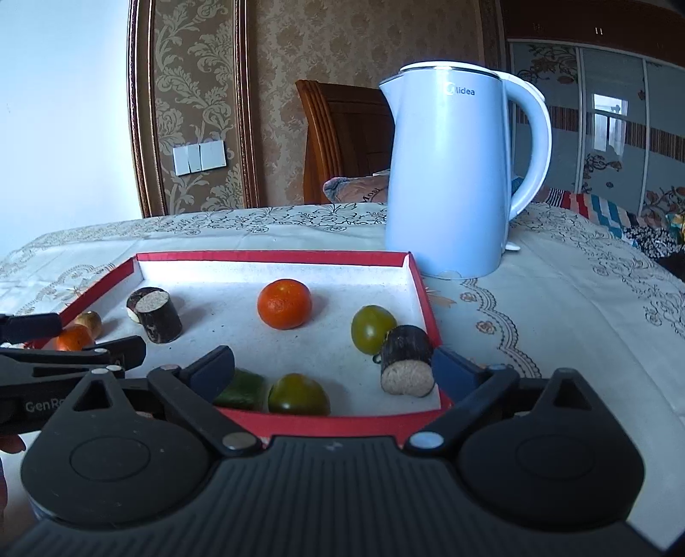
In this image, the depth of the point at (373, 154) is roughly 51.4 inches.
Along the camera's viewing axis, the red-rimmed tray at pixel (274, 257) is 12.5 inches out.
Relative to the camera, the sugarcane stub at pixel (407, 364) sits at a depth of 6.9 inches.
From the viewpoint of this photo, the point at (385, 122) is 53.1 inches away.
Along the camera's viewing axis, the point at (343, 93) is 46.9 inches out.
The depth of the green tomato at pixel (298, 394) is 6.2 inches.
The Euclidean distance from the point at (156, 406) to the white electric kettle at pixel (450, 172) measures 12.4 inches.
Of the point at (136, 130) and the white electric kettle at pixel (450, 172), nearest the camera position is the white electric kettle at pixel (450, 172).
